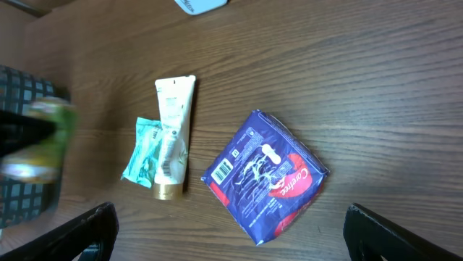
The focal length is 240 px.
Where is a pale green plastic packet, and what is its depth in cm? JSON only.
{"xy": [139, 172], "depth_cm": 39.3}
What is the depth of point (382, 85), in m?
0.285
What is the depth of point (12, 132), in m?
0.328
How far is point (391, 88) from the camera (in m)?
0.280
